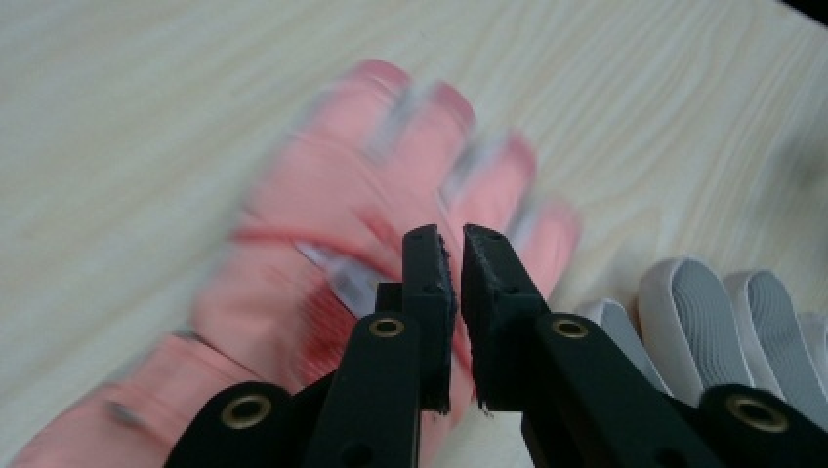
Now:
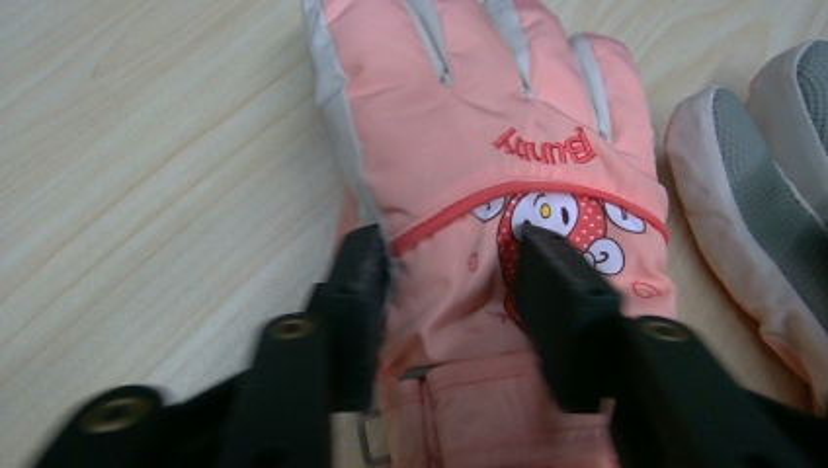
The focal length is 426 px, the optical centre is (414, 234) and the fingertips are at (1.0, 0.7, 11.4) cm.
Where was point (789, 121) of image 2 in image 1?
[667, 328]
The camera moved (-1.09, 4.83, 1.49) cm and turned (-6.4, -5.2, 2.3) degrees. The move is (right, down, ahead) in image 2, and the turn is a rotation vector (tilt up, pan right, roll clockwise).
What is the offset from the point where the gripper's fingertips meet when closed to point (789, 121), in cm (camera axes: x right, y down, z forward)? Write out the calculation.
Match in image 1: (667, 328)
Lens distortion: small
Without the rotation = (667, 328) rotated by (6.4, 5.2, -2.3) degrees = (720, 272)
Shift in y = 272 - 121 = 151 px
Pixels from centre = 272 - 234 = 38 px
Depth = (focal length * move down - pixels from centre * move ahead) / shift = (426 * 4.83 - 38 * 1.49) / 151 = (2057.58 - 56.62) / 151 = 2000.96 / 151 = 13.3 cm
Right of the camera ≈ 11.9 cm
Down from the camera ≈ -3.5 cm
From the fingertips = (right, down, depth) - fingertips = (11.9, -3.5, 13.3) - (1.0, 0.7, 11.4) = (10.9, -4.2, 1.9) cm
Is that point where the fingertips would close? no
